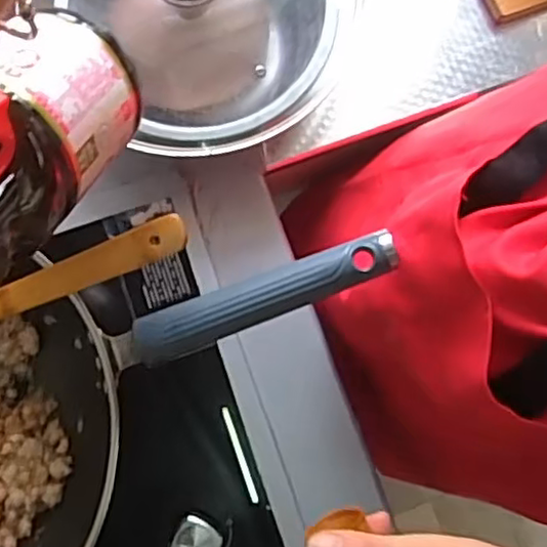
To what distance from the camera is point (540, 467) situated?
1.647 ft

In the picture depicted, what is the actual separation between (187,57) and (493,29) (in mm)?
327

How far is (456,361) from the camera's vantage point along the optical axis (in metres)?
0.462

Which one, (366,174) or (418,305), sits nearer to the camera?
(418,305)

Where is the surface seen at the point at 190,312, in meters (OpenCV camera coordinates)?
(-0.057, 0.025, 0.462)

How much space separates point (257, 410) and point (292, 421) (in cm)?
3.3

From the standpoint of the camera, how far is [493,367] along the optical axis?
0.439 metres

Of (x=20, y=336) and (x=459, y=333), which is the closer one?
(x=459, y=333)

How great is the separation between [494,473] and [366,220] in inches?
9.22

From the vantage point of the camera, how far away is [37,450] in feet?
1.758

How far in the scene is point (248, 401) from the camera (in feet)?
2.079

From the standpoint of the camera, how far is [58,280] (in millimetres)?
469

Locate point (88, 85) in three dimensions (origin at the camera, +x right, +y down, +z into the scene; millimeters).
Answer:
(-101, -103, 356)

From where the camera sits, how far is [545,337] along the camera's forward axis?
16.70 inches

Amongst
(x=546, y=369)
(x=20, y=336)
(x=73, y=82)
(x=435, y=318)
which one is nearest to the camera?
(x=73, y=82)

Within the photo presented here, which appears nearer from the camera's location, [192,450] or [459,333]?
[459,333]

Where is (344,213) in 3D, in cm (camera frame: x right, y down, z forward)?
(6.9, -6.1, 67.2)

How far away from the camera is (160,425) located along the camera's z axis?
0.650 meters

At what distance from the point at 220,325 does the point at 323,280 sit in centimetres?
7.5

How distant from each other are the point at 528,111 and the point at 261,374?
32.1 centimetres

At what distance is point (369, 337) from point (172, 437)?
0.696 feet

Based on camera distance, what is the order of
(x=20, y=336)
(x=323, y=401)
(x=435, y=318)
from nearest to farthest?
(x=435, y=318) < (x=20, y=336) < (x=323, y=401)

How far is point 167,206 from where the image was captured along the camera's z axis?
64.5cm
